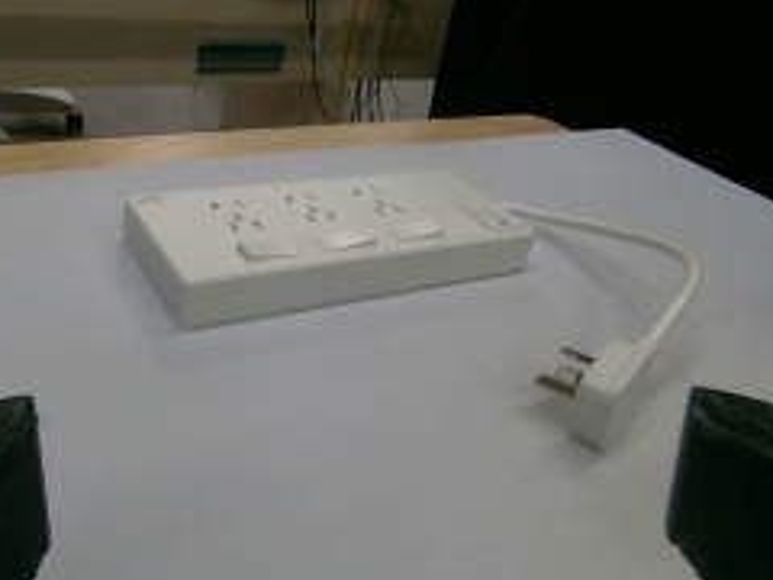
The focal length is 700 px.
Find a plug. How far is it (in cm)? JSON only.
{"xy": [597, 385], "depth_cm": 27.3}
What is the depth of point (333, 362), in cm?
31.4
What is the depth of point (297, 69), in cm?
161.6
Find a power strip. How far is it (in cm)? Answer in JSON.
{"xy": [262, 249], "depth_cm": 32.9}
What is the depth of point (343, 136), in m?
0.594
